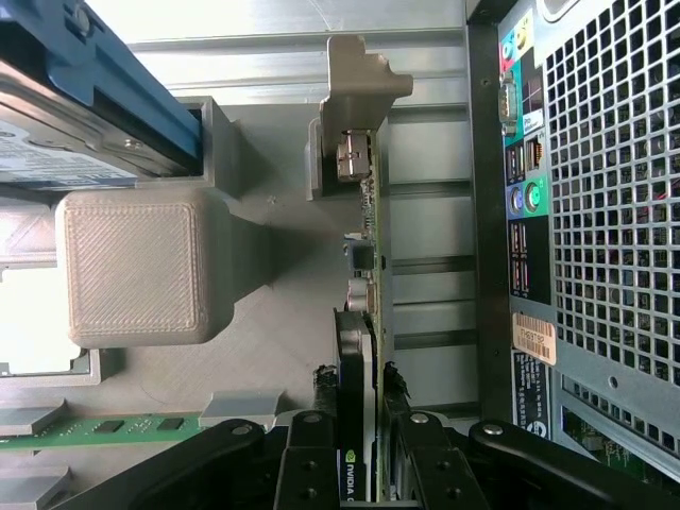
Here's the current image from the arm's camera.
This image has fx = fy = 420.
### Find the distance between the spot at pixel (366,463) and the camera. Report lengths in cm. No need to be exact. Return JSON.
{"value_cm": 13}

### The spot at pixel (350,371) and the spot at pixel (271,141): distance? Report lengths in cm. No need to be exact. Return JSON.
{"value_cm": 13}

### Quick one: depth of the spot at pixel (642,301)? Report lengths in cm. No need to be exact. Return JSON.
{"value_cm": 12}

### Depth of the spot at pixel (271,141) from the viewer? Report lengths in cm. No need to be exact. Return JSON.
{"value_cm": 22}

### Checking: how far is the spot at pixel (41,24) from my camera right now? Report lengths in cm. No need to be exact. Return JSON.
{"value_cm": 8}

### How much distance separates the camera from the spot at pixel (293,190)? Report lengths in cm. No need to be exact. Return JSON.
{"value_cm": 22}

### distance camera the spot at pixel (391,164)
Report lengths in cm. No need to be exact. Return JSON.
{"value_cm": 22}

